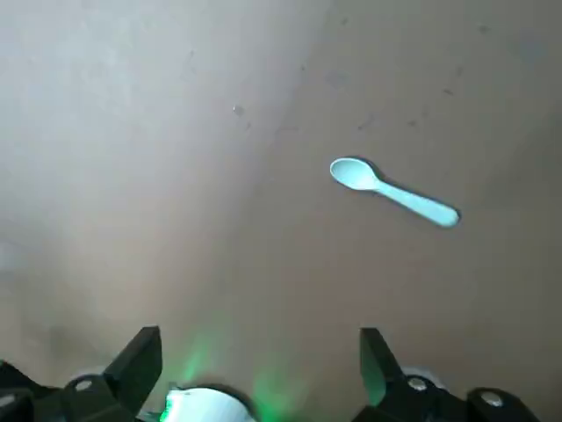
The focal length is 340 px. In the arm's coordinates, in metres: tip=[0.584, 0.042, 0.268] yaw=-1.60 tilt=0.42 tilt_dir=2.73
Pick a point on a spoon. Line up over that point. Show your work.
Spoon: at (392, 192)
Spot straight below the gripper: (313, 148)
Offset right in the image ≈ 0.092 m
Offset up in the image ≈ -0.046 m
Image right, in the arm's axes = (cos(yaw), sin(yaw)) = (cos(-1.60), sin(-1.60)) = (-0.029, -1.000)
Image up, in the arm's axes = (-sin(yaw), cos(yaw)) = (1.000, -0.029)
Move = offset right × image right + offset up × image up = 0.092 × (-0.029, -1.000) + (-0.046) × (1.000, -0.029) = (-0.049, -0.091) m
Goal = tip + move = (0.584, 0.042) + (-0.049, -0.091) = (0.535, -0.049) m
Distance to move = √((-0.049)² + (-0.091)²) = 0.103 m
Lined up before the move (within 0.02 m)? 0.103 ≥ 0.02, so no
